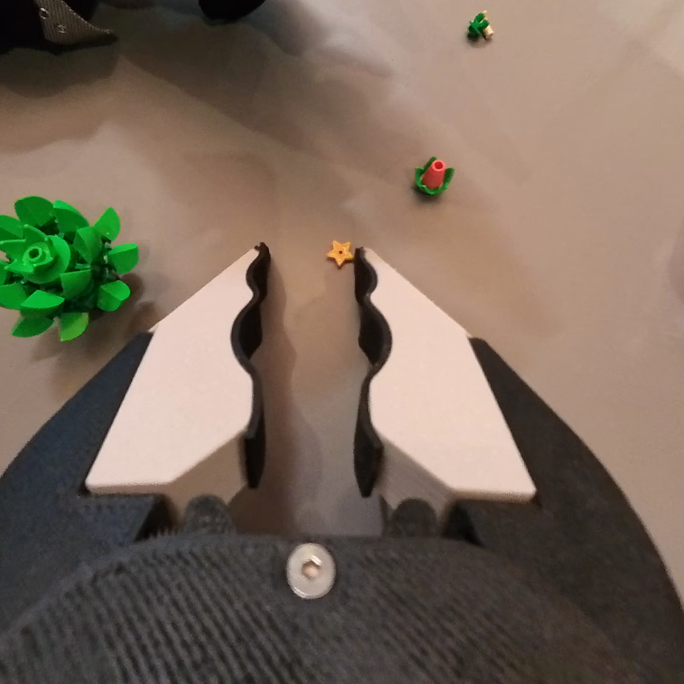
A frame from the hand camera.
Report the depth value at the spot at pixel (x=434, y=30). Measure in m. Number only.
0.169
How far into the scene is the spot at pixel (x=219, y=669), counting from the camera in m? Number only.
0.047
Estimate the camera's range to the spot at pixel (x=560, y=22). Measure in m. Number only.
0.170
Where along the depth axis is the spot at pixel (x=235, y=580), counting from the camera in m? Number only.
0.052
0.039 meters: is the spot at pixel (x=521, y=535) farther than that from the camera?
yes
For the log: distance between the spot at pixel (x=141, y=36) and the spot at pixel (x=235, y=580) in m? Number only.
0.219
